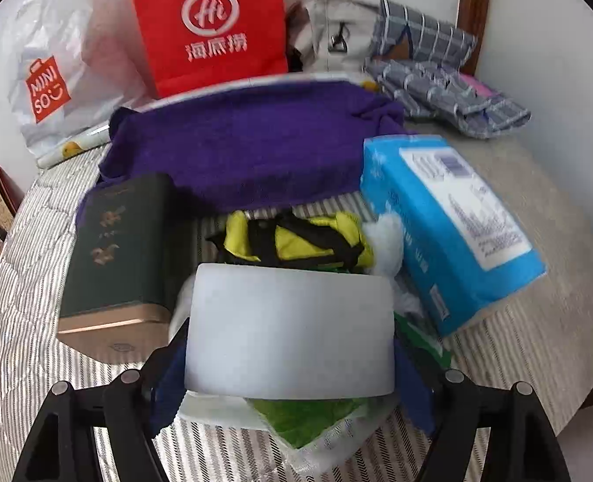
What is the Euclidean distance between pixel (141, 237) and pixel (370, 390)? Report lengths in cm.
14.2 centimeters
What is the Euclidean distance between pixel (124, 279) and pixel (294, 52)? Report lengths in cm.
46.4 centimeters
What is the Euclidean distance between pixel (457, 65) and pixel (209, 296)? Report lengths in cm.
62.5 centimeters
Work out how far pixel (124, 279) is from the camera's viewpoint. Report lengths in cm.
12.2 centimeters
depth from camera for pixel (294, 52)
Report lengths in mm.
400 millimeters
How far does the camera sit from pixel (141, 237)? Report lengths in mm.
139 millimeters
